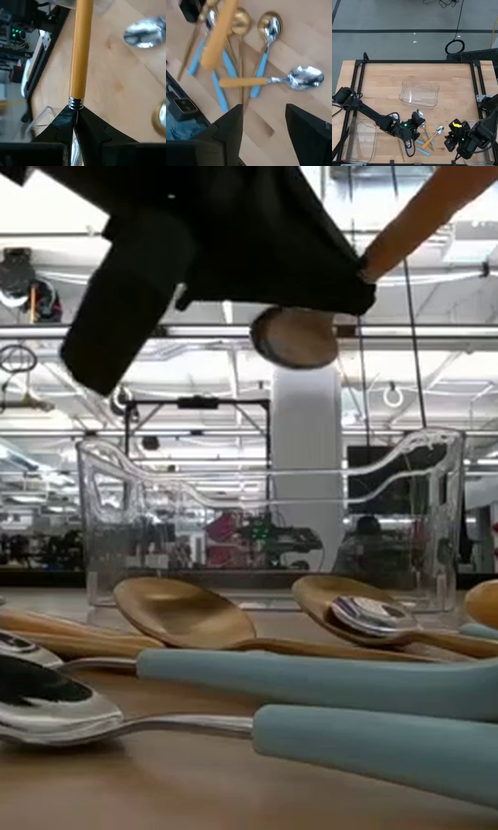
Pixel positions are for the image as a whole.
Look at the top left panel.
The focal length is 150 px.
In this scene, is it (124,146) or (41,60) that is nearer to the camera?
(124,146)

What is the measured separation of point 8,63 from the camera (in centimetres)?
368.4

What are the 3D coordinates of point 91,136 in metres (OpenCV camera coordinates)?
(0.004, 0.025, 0.070)

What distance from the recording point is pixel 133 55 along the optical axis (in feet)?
0.793

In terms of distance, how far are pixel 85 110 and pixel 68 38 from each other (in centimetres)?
37.3

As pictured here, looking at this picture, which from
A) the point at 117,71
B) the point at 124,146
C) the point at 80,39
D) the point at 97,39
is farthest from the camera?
the point at 97,39

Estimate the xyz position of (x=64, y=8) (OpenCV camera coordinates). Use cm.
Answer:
(-5.6, -22.3, 44.6)

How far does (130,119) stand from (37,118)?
1.559 ft

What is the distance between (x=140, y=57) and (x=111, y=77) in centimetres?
6.3

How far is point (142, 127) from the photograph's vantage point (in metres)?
0.218

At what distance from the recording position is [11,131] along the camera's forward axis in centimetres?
431.6

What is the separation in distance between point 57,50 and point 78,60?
1.434 ft

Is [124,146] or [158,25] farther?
[158,25]

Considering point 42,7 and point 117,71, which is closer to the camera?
point 117,71

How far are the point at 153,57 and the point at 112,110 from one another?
0.106 m

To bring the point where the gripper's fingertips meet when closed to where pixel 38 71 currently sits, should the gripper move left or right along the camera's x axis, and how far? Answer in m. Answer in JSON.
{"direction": "left", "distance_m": 0.180}

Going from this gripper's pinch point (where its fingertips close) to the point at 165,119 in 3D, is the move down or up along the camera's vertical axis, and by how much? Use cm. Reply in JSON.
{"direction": "down", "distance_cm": 2.1}

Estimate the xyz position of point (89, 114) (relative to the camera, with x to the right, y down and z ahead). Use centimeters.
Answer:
(0.3, 1.8, 8.5)

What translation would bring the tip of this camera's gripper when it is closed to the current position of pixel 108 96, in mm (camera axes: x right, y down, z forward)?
(50, 4, 167)

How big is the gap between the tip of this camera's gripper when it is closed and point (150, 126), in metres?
0.141

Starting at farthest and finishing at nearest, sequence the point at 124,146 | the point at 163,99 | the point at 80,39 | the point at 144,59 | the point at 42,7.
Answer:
the point at 42,7, the point at 144,59, the point at 163,99, the point at 80,39, the point at 124,146

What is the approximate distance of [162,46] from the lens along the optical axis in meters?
0.205

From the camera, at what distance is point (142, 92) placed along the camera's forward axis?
0.731 ft

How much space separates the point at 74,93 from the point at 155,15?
19.1cm

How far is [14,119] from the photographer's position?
175.91 inches

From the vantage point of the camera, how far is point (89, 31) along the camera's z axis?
84mm

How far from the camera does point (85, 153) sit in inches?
3.14
